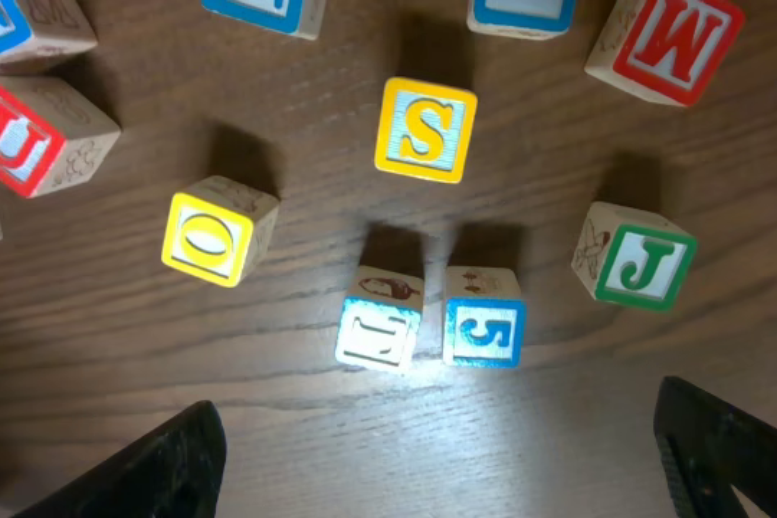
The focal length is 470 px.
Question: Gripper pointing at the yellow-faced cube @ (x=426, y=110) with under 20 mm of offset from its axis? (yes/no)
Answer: No.

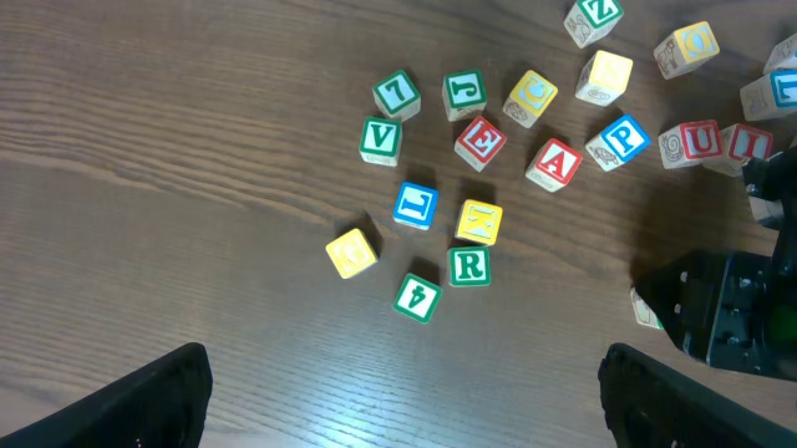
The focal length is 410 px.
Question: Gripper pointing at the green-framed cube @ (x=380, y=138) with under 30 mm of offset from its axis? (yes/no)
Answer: Yes.

